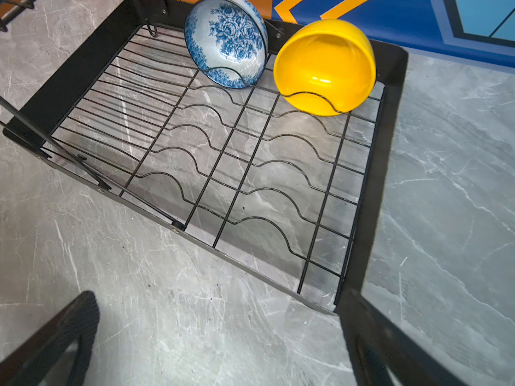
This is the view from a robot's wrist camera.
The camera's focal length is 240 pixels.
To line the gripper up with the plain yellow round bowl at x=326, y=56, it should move 0.130 metres right and 0.070 metres up.
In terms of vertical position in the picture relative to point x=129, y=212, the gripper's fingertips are further down.
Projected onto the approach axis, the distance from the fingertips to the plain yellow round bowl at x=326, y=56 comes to 0.252 metres.
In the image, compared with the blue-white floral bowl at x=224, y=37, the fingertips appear lower.
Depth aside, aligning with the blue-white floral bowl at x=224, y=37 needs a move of 0.008 metres right and 0.089 metres up.
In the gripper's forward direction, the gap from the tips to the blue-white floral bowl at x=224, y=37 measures 0.327 metres.
